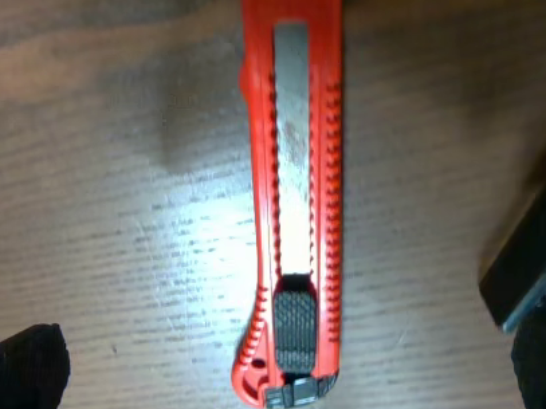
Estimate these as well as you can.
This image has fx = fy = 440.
(1) Figure out the distance from the fingertips to the orange box cutter @ (287, 357).
Solution: 5.4 cm
